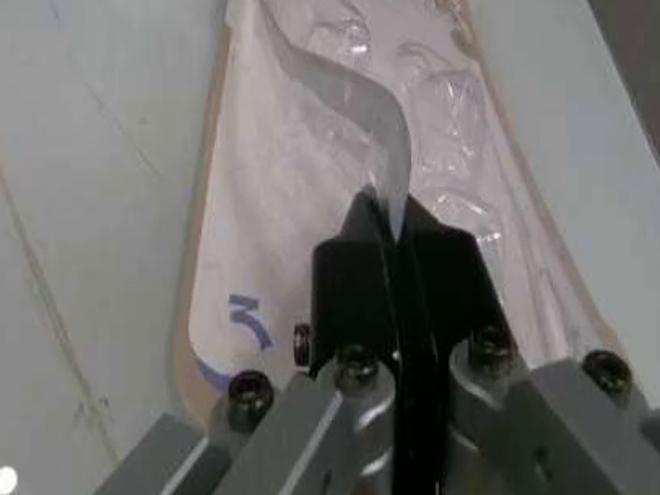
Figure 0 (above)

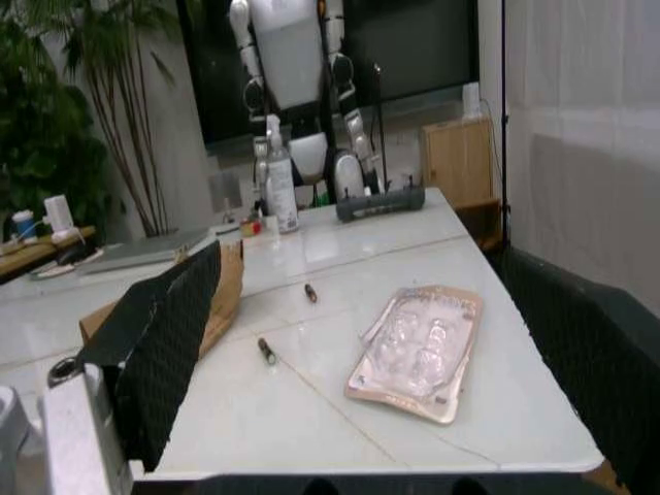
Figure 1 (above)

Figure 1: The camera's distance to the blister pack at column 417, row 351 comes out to 33.1 centimeters.
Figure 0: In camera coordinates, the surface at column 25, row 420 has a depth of 9.0 centimeters.
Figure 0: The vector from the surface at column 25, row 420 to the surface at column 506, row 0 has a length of 24.4 centimeters.
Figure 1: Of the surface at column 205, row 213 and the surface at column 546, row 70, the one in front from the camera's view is the surface at column 546, row 70.
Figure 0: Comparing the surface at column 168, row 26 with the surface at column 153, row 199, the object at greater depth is the surface at column 168, row 26.
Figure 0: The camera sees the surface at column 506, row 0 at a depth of 25.4 centimeters.
